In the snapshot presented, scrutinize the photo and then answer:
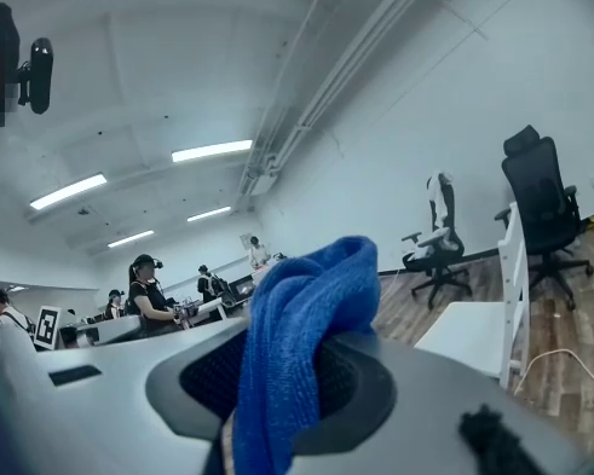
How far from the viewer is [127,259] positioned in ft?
12.98

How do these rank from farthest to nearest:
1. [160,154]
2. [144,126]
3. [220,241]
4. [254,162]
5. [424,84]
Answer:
[220,241]
[254,162]
[160,154]
[144,126]
[424,84]

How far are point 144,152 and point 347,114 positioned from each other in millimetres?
3540

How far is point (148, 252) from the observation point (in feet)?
14.10

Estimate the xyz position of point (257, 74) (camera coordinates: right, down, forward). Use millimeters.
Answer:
(-568, -2558, 2191)

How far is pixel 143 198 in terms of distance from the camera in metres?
3.28

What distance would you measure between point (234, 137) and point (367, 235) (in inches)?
124.71

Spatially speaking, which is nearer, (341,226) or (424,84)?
(424,84)

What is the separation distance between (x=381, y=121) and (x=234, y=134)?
2.70 metres

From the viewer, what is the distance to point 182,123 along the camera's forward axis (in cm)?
234.6

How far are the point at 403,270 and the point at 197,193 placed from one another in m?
4.86

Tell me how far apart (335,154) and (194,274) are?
4819mm

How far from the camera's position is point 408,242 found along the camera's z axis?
2.45 meters

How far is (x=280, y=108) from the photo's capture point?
2.85 meters

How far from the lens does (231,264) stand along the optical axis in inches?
210.49

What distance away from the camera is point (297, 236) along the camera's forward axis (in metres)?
4.83

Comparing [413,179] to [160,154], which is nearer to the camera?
[413,179]

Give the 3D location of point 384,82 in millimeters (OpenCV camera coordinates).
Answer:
(1190, -1978, 1819)

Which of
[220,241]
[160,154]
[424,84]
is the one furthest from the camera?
[220,241]

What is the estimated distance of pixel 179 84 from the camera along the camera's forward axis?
5.639ft

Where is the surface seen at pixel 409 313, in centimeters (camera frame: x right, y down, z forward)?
(113.3, 76.6, 164.3)

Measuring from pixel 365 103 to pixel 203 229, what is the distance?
17.077 feet

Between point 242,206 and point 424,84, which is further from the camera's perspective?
point 242,206
